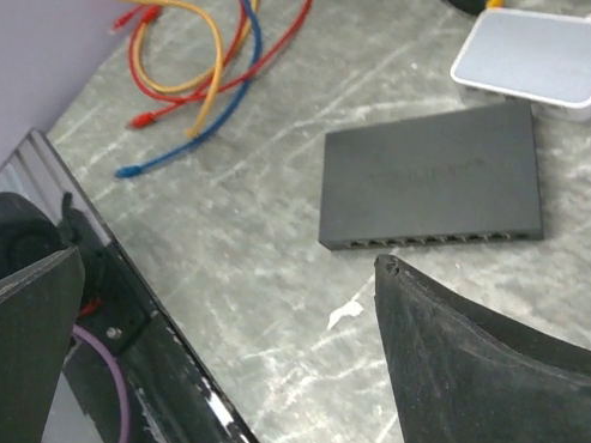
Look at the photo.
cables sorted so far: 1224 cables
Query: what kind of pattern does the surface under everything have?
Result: it's a mottled grey with pale, marble-like streaks.
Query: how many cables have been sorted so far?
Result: 1224 cables
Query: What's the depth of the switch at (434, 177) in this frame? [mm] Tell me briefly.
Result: Approximately 396 mm.
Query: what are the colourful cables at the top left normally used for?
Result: connecting devices to a network
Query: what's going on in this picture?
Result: a dark gripper is over a grey surface with a flat black network switch, some red, yellow and blue cables, and a whitish box near the top right corner.
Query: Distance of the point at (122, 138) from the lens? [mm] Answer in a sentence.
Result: It's 620 mm away.
